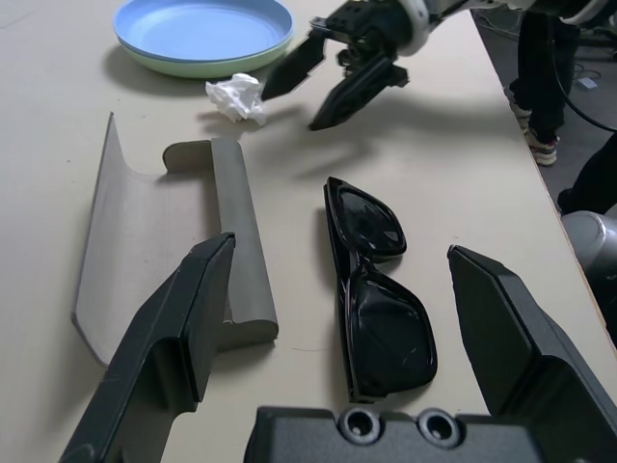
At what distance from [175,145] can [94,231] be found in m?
0.11

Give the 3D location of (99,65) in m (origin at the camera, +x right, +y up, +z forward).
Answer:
(-0.225, 0.182, 0.404)

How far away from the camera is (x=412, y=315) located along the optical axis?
20.6 cm

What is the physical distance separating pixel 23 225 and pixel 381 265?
0.24 m

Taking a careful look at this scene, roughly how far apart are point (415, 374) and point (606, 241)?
368 mm

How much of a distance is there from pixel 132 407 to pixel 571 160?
1876mm

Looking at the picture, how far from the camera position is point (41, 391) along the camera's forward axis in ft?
0.60

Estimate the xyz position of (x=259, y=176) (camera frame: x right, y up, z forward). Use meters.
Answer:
(-0.038, 0.045, 0.293)

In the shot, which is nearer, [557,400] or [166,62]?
[557,400]

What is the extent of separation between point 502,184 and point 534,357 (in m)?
0.25

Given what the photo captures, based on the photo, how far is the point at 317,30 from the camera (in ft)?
1.04

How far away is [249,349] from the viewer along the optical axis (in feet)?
0.65

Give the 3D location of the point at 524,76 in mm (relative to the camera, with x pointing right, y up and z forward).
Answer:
(865, 631, 1504)

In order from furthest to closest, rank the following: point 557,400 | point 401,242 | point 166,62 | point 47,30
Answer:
point 47,30 → point 166,62 → point 401,242 → point 557,400

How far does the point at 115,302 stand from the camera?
20.6 centimetres

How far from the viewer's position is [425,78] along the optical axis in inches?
16.06

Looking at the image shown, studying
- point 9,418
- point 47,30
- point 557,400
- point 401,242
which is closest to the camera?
point 557,400

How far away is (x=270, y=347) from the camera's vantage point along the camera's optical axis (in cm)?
20.1

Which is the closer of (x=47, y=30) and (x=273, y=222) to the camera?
(x=273, y=222)

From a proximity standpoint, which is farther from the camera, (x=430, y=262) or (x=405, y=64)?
(x=405, y=64)

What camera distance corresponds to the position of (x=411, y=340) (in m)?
0.20

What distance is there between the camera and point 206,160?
0.29 metres

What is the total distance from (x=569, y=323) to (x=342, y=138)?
0.21 meters
